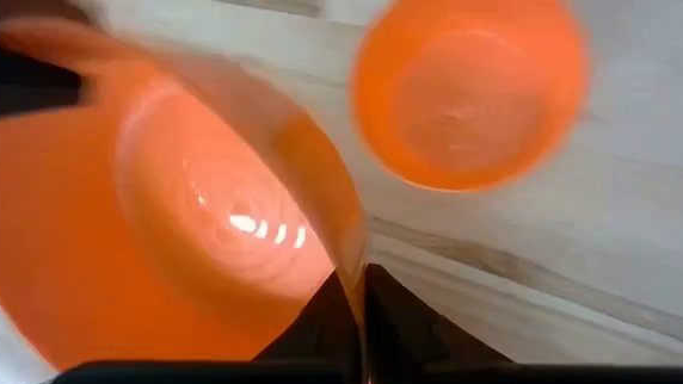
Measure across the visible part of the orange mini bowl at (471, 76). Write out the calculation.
True size ≈ 13.6 cm
Edges: (354, 95), (583, 95)
Size in the image = 583 − 354 = 229 px
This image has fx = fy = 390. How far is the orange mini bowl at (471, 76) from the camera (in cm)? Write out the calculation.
Depth = focal length × true size ÷ size in the image = 390 × 13.6 ÷ 229 = 23.2 cm
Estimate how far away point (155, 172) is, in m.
0.135
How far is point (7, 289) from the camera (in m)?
0.122
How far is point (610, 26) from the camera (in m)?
0.224
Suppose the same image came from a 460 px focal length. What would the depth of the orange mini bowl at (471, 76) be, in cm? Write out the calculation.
Depth = focal length × true size ÷ size in the image = 460 × 13.6 ÷ 229 = 27.3 cm
